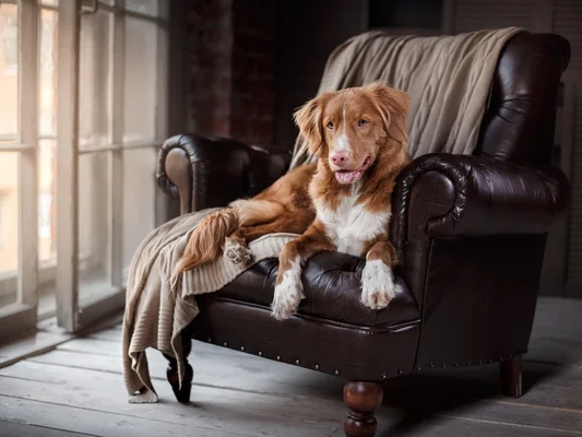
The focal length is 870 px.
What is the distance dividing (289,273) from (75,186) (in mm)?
1373

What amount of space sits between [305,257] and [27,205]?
145 centimetres

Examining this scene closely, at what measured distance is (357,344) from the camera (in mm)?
2258

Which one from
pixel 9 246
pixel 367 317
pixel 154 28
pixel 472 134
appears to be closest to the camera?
pixel 367 317

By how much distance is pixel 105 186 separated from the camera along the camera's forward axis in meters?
3.77

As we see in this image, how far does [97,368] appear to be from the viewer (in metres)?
3.01

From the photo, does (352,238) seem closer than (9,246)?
Yes

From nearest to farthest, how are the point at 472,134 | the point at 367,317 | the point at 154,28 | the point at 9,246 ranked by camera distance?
the point at 367,317
the point at 472,134
the point at 9,246
the point at 154,28

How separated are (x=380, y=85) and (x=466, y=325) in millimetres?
726

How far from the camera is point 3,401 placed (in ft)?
8.62

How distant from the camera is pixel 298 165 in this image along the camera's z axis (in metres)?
3.14

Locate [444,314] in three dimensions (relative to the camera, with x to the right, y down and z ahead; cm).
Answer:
(42, 26, 238)

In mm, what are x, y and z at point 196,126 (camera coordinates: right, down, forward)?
(-485, -471, 4434)

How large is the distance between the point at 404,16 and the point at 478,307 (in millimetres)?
2680

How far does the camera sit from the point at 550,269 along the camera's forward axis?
4.42m

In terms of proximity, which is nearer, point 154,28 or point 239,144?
point 239,144

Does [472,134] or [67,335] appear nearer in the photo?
[472,134]

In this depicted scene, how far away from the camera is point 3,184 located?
10.7 ft

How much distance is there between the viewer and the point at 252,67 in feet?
15.0

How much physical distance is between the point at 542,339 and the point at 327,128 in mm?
1653

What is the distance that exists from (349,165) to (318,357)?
1.73 ft

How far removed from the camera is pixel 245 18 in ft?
14.6

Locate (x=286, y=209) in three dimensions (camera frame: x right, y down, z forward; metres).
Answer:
(-0.01, -0.03, 2.72)
